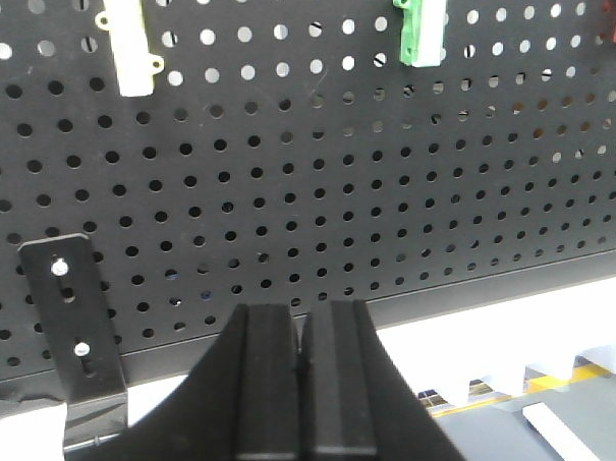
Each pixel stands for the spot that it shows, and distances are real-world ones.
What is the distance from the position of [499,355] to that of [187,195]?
0.680 feet

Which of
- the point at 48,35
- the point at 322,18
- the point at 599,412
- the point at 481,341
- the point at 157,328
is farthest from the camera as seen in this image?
the point at 599,412

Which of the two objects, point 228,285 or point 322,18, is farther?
point 228,285

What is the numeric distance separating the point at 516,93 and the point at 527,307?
134 millimetres

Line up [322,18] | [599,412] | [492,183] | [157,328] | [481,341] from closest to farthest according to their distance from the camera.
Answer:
[322,18] < [157,328] < [492,183] < [481,341] < [599,412]

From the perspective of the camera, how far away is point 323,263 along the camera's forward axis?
10.79 inches

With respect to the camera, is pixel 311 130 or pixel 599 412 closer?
pixel 311 130

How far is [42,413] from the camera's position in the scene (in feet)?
0.832

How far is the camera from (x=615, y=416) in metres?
1.301

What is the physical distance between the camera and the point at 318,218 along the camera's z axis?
0.266 meters

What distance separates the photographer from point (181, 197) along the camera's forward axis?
236 mm

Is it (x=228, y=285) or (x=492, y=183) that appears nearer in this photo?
(x=228, y=285)

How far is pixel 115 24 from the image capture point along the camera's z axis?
0.637 feet

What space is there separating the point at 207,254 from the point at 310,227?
0.055m

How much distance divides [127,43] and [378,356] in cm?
16.7

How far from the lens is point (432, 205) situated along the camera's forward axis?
0.281 meters

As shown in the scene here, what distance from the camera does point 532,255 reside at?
0.317 meters

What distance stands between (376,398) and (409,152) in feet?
0.661

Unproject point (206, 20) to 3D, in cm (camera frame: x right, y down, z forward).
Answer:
(-4.3, -8.8, 20.7)

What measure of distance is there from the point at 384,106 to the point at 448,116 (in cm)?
3.7

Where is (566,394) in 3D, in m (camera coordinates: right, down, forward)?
(0.722, 0.457, 1.449)

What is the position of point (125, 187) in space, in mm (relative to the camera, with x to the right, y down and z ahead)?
(-84, -20, 229)

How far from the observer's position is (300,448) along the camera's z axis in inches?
2.81
